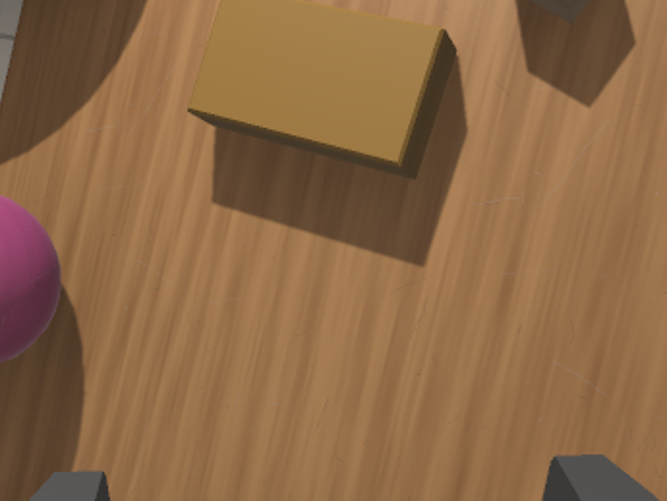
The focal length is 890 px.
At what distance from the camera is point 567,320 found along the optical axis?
0.944 feet

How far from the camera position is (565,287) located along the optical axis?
0.948 feet

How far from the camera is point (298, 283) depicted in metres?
0.318

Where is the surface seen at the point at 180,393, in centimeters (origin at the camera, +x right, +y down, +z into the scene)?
(-5.7, 5.3, 32.8)

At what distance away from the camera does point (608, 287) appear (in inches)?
11.22

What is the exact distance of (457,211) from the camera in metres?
0.303

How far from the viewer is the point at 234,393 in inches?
12.63

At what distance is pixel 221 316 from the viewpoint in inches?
12.83

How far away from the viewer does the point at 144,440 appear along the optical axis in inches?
13.00
